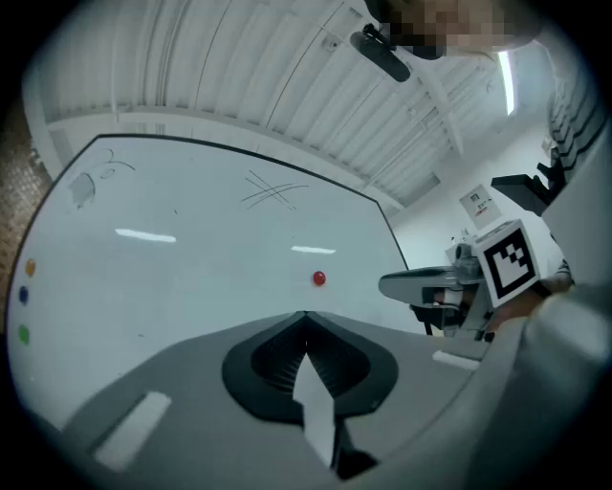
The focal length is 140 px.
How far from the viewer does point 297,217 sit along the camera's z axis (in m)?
0.357

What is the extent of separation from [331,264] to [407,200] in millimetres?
3512

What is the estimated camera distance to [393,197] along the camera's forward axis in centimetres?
269.9

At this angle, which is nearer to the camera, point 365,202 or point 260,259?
point 260,259

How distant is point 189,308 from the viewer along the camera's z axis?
6.31 inches

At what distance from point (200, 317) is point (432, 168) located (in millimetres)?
3479

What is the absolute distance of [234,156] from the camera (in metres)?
0.346

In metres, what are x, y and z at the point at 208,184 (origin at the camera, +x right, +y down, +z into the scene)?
(-0.212, -0.128, 0.267)

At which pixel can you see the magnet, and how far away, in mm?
[319, 279], 294 mm

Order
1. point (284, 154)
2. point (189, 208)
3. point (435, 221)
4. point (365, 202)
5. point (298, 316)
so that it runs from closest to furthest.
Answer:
point (298, 316) → point (189, 208) → point (365, 202) → point (284, 154) → point (435, 221)

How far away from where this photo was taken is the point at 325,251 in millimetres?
352

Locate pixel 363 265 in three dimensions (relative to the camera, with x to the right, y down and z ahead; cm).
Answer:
(17.0, 6.7, 40.7)

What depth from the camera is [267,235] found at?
0.941ft

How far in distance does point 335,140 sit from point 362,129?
381mm

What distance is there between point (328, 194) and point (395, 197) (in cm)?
297.5

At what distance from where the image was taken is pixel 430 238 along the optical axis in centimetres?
246.3

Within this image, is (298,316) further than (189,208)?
No

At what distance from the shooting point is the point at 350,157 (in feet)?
5.965
